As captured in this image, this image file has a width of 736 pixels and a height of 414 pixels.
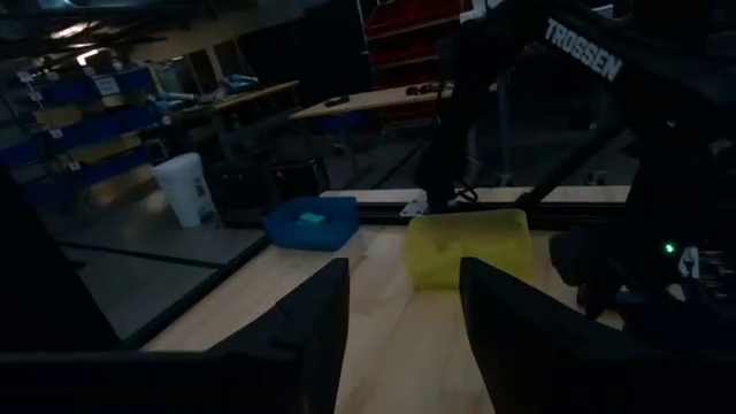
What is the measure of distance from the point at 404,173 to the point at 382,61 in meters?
1.454

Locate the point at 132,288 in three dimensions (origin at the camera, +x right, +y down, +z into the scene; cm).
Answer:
(-168.7, 55.1, 262.1)

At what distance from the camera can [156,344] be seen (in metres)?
0.595

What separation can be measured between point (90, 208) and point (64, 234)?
531 millimetres

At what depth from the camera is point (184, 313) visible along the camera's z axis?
2.176 feet

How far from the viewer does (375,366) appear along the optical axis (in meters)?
0.460

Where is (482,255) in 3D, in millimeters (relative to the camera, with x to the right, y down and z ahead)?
(164, 67, 546)

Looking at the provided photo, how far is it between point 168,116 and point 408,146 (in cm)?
251.8

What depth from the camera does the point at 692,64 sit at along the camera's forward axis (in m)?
0.288

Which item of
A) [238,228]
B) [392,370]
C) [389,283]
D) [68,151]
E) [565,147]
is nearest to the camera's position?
[392,370]

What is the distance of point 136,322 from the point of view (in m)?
2.207

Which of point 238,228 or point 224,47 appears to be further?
point 224,47

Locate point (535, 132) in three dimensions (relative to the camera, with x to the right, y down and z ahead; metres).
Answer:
(1.311, -0.618, 2.948)

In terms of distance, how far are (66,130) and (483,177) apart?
467.5cm

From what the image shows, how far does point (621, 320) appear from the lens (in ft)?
1.441

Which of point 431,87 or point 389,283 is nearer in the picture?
point 389,283

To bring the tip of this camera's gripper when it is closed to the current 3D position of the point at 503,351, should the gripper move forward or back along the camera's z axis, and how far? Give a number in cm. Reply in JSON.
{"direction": "back", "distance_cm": 3.2}

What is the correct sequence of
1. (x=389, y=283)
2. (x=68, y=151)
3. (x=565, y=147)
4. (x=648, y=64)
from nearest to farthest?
(x=648, y=64)
(x=389, y=283)
(x=565, y=147)
(x=68, y=151)

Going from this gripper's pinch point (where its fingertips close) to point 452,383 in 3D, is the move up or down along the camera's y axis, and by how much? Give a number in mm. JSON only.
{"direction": "down", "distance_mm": 173}

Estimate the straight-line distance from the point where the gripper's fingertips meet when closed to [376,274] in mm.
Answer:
542

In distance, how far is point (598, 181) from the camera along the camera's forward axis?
7.875ft

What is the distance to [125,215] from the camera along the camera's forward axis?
4278 millimetres

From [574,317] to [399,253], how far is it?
2.040 feet

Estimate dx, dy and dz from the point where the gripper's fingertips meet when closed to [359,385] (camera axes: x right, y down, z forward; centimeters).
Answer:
(-2.3, 18.8, 32.8)

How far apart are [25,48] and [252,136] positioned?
2854 mm

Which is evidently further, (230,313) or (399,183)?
(399,183)

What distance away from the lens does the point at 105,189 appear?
451.9cm
